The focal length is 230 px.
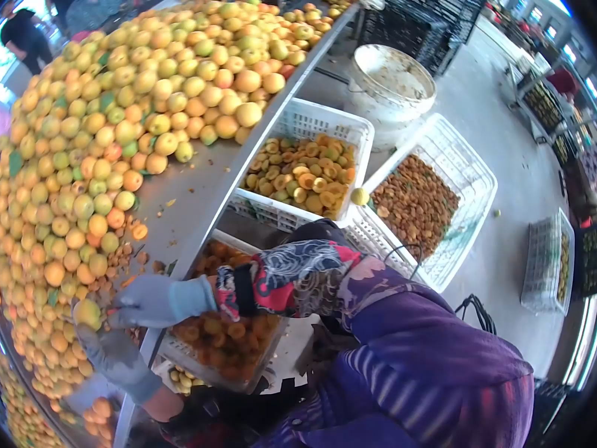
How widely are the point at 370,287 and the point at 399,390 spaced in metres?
0.119

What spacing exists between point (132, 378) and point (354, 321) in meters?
0.286

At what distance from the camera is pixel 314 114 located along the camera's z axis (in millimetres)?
657

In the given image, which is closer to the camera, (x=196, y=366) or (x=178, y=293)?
(x=178, y=293)

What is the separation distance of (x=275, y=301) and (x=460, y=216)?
2.767 feet

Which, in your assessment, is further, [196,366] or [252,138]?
[196,366]

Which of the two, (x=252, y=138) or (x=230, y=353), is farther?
(x=230, y=353)

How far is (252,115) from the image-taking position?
0.387m

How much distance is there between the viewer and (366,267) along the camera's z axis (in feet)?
0.840

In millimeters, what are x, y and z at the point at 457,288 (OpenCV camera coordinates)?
(692, 280, 788)

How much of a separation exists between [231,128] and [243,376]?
57.0cm

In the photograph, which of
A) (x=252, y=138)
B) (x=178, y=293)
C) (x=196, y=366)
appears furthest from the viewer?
(x=196, y=366)

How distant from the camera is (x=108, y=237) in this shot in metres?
0.336

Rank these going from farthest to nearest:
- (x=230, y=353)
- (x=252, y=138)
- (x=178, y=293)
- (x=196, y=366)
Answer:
(x=230, y=353)
(x=196, y=366)
(x=252, y=138)
(x=178, y=293)

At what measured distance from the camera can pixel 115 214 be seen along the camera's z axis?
0.352 m

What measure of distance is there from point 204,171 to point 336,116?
0.441 meters

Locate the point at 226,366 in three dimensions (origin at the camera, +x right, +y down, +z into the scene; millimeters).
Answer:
(-176, 365, 483)

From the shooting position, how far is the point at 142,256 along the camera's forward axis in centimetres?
35.9

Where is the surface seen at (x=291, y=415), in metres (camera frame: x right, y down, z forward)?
(-0.003, 0.245, 0.216)

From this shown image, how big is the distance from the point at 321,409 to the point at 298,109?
73.0 cm

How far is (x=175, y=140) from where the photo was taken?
1.261ft

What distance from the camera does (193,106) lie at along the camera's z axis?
381 mm

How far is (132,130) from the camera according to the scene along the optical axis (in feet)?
1.111
